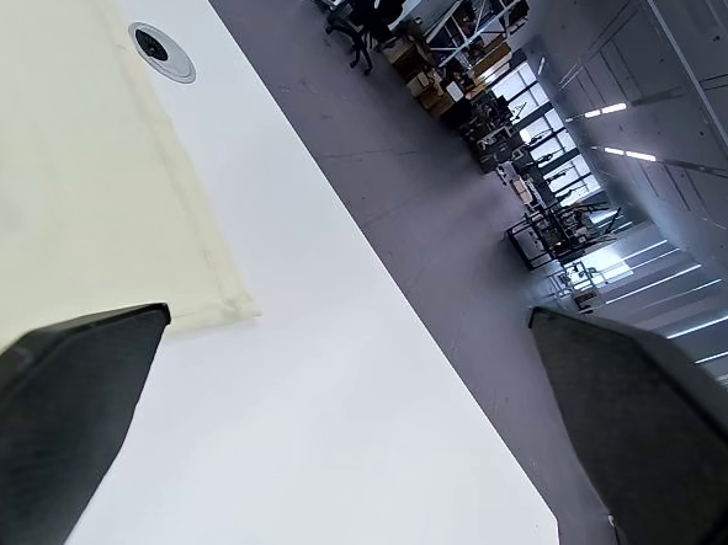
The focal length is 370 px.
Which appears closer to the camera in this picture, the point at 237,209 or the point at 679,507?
the point at 679,507

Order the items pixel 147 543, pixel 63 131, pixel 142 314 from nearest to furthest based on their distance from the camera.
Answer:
pixel 142 314 < pixel 147 543 < pixel 63 131

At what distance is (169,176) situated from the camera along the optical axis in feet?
0.880

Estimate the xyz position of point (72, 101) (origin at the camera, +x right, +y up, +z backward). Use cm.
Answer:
(-18.5, 10.8, -23.5)

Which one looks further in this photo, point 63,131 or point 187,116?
point 187,116

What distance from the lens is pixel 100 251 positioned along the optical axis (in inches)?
7.94

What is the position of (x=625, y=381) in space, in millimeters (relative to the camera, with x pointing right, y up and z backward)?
(45, -19, -66)

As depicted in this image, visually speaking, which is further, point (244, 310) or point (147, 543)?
point (244, 310)

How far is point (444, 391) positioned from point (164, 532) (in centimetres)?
33.1

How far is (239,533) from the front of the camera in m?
0.185

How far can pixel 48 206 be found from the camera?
0.192 meters

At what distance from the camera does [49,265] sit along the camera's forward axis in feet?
0.586

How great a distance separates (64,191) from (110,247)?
3.8 cm

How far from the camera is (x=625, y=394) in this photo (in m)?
0.066

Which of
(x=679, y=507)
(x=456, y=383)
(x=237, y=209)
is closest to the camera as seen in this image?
(x=679, y=507)

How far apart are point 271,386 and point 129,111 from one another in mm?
222

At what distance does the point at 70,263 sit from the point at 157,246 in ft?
0.164

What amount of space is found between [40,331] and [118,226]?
0.185 metres

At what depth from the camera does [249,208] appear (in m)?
0.320

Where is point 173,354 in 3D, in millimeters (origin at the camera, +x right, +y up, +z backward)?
(-107, -46, -204)

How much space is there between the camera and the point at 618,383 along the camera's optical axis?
67 millimetres

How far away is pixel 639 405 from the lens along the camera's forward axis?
2.44 inches

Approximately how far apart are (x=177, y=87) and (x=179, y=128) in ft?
0.165
